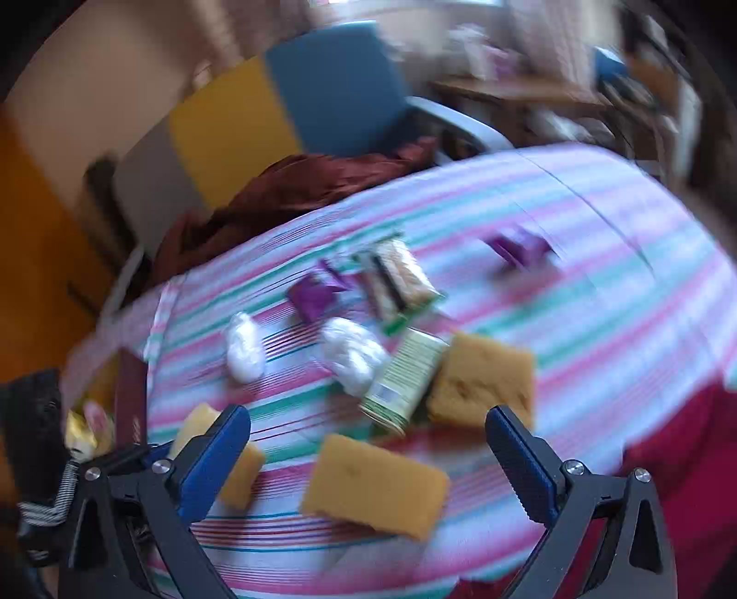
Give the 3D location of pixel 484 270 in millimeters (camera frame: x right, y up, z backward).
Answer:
(114, 50, -256)

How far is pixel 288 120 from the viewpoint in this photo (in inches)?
26.97

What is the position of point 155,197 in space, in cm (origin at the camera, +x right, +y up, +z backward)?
(-78.2, 46.2, -75.2)

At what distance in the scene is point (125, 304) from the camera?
75.6 cm

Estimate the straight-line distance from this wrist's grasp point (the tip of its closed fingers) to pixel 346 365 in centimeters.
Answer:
8.0

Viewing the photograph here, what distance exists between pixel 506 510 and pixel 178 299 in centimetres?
52.7

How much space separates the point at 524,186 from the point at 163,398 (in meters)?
0.56

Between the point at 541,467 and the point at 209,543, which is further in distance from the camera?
the point at 209,543

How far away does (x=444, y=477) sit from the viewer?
12.8cm

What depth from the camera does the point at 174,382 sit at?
0.984 ft

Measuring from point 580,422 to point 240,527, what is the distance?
0.926 feet

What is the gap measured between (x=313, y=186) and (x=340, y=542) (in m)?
0.53

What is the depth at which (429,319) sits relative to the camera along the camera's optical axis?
24.6 centimetres

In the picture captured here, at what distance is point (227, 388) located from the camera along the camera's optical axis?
269mm

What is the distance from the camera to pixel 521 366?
0.543 feet

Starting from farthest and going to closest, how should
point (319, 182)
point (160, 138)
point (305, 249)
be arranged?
point (160, 138) > point (319, 182) > point (305, 249)

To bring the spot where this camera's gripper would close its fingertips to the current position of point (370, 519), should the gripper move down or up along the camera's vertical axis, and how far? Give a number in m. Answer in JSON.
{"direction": "down", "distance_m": 0.065}

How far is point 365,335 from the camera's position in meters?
0.22

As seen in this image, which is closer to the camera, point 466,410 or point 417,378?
point 466,410

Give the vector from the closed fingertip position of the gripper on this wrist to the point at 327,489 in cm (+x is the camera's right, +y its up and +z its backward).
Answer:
(-2.3, -5.7, -0.9)

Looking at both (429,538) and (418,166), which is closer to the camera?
(429,538)

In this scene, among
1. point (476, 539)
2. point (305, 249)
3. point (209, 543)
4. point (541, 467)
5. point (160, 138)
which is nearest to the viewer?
point (541, 467)

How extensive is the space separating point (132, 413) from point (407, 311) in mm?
357

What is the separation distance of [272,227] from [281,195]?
0.236 feet

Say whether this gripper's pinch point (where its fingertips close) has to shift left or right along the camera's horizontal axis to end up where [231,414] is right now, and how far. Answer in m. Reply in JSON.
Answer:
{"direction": "left", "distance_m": 0.054}

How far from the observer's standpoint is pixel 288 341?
280mm

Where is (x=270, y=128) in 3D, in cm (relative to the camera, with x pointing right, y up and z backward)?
(-30.0, 60.1, -69.3)
